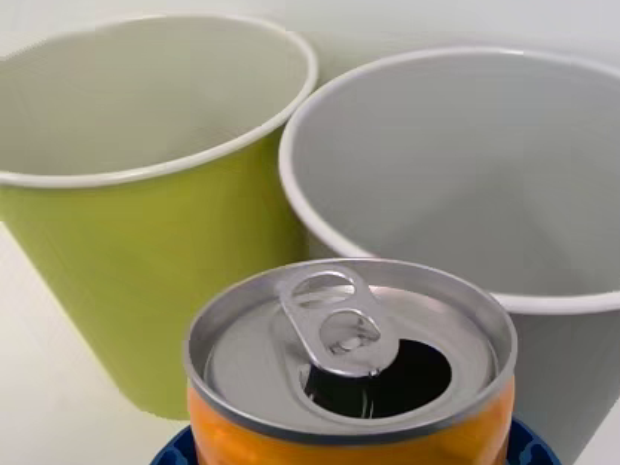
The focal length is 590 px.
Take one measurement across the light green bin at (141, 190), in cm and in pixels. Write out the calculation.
True span ≈ 27.8 cm
Edges: (159, 18), (159, 415)
Apparent span = 415 - 18 = 397 px
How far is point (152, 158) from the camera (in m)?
0.439
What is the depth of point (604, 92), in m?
0.327
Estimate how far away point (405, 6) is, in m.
0.358
